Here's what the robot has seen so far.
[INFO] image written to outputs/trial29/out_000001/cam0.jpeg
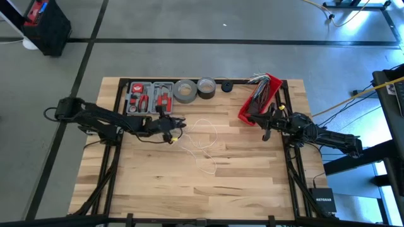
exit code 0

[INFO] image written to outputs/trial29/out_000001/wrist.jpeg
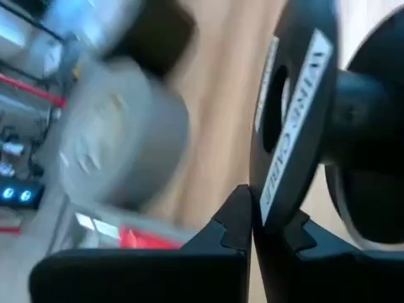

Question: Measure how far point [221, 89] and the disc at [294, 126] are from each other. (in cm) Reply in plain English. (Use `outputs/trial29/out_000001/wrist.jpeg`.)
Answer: About 20.8 cm.

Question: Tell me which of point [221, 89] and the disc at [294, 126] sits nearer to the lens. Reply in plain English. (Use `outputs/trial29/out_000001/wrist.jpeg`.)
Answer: It looks like the disc at [294, 126] is nearer.

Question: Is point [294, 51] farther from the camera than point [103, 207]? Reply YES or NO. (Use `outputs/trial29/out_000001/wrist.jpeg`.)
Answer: NO

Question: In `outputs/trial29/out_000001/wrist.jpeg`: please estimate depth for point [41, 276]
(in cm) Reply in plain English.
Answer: The depth is 3.7 cm.

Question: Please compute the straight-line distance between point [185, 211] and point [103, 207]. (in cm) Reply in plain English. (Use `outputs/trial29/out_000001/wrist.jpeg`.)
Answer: The distance is about 6.9 cm.

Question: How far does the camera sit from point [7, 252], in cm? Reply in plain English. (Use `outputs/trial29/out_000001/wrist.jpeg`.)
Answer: It's 250.2 cm away.

